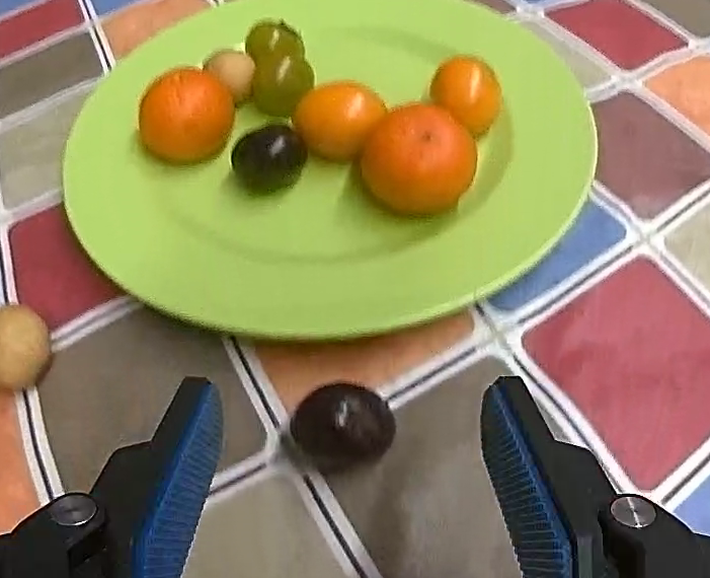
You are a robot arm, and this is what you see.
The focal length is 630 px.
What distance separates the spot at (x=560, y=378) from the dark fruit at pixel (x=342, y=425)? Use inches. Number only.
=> 2.9
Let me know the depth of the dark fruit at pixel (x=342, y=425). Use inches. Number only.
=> 6.5
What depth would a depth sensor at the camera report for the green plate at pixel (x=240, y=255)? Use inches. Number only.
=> 8.4
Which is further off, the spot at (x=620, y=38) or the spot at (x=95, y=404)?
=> spot at (x=620, y=38)
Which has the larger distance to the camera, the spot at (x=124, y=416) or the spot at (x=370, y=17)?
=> spot at (x=370, y=17)
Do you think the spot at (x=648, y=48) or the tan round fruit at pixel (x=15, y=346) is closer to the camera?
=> tan round fruit at pixel (x=15, y=346)
